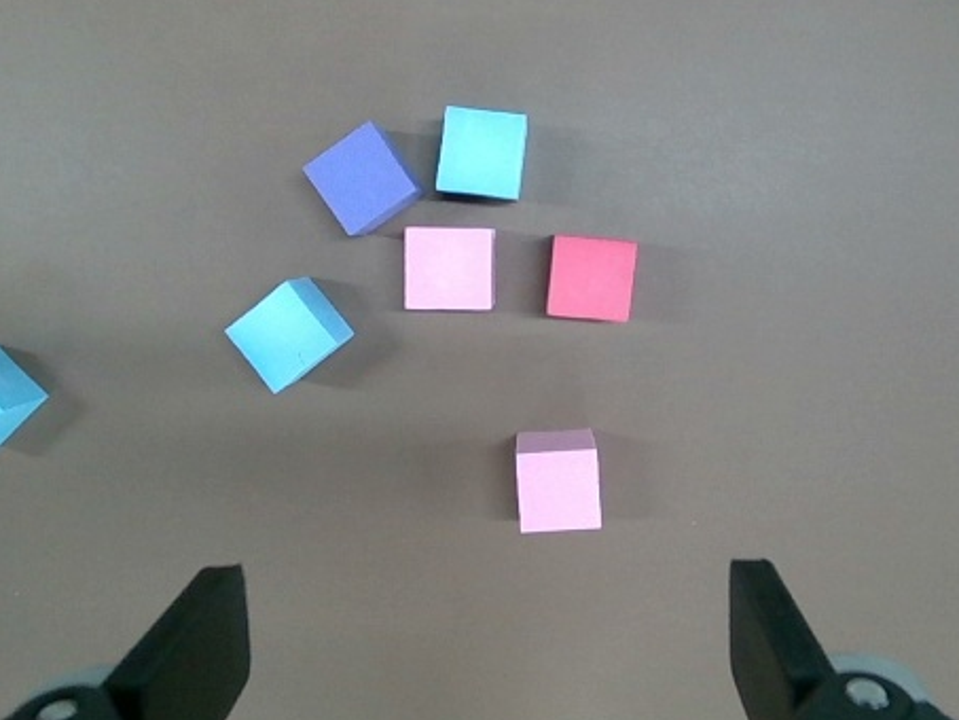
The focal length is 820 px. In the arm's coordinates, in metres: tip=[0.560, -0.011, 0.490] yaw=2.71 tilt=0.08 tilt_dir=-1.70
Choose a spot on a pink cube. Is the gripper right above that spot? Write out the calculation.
Pink cube: at (553, 460)
Spot straight below the gripper: (539, 328)
Offset right in the image ≈ 0.010 m
Offset up in the image ≈ -0.091 m
Image right, in the arm's axes = (cos(yaw), sin(yaw)) = (cos(2.71), sin(2.71)) = (-0.908, 0.418)
Image up, in the arm's axes = (-sin(yaw), cos(yaw)) = (-0.418, -0.908)
Move = offset right * image right + offset up * image up = 0.010 * (-0.908, 0.418) + (-0.091) * (-0.418, -0.908) = (0.029, 0.087) m
Target = tip + move = (0.560, -0.011) + (0.029, 0.087) = (0.589, 0.076) m
Distance to move = sqrt(0.029^2 + 0.087^2) = 0.092 m
Lined up (within 0.02 m)? 0.092 >= 0.02, so no
